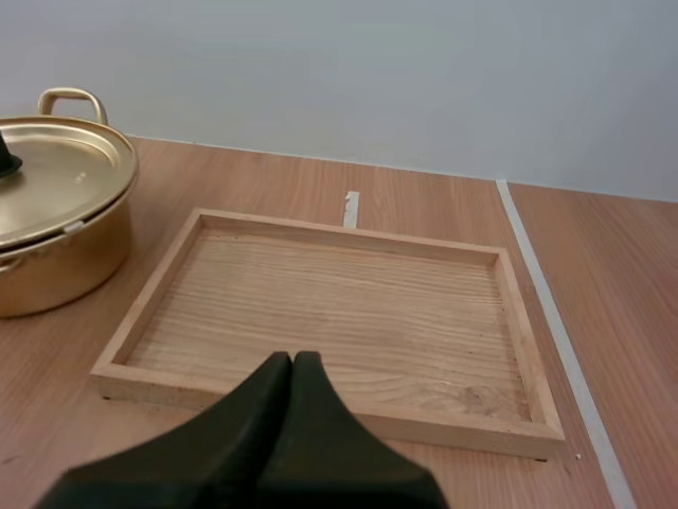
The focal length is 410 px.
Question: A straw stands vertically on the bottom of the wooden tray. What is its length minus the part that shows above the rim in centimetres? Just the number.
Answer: 1.6

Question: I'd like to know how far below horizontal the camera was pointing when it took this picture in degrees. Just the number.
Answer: 41

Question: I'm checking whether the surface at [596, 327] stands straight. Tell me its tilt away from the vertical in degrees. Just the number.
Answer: 90

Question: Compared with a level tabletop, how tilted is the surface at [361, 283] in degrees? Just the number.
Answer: 0

